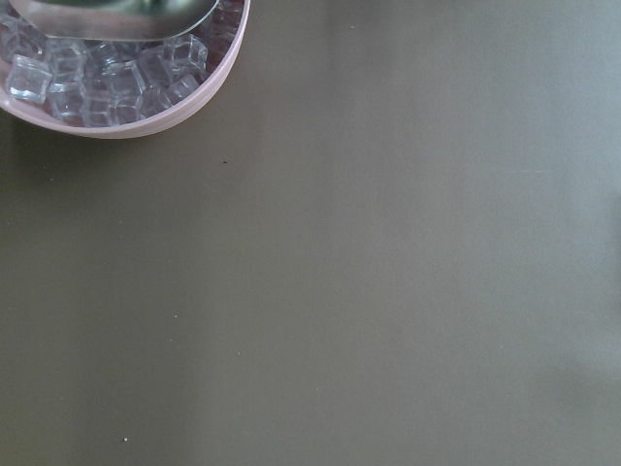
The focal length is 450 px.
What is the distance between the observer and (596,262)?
39.5 cm

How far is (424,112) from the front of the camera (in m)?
0.397

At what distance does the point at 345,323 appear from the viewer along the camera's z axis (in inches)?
14.79

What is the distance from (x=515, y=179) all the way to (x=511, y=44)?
4.92 inches

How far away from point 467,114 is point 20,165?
38.3 centimetres

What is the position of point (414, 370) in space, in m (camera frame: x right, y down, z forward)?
(0.086, 0.116, 0.376)

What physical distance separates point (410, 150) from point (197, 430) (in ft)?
0.962

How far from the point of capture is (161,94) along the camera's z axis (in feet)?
1.047

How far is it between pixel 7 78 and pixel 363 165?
272mm

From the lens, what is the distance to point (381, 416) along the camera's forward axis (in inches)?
14.58

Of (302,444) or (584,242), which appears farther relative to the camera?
(584,242)

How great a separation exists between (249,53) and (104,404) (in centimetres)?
31.5

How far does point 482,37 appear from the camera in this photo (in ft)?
1.335

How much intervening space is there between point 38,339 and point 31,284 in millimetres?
44

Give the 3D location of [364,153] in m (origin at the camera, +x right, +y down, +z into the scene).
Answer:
(0.046, -0.068, 0.390)

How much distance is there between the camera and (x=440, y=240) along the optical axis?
38.7cm

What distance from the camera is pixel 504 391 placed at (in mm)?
379

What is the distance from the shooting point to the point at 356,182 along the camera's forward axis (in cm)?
38.7

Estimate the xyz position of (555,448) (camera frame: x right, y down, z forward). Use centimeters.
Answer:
(20.6, 18.3, 37.8)

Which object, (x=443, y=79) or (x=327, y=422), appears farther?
(x=443, y=79)
